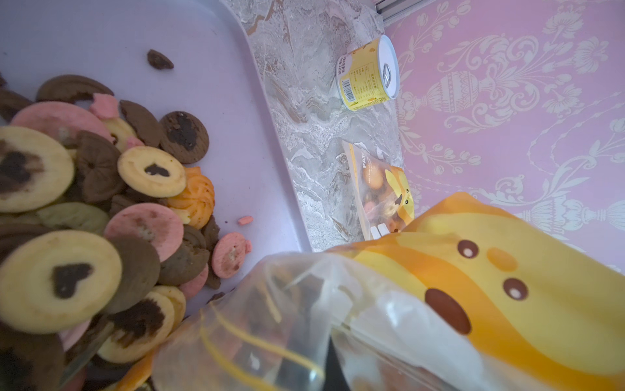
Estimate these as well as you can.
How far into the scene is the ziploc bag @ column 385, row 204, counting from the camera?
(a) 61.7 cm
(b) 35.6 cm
b
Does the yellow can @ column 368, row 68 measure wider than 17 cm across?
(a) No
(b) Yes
a
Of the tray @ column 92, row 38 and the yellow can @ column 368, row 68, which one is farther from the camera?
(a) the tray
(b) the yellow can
b
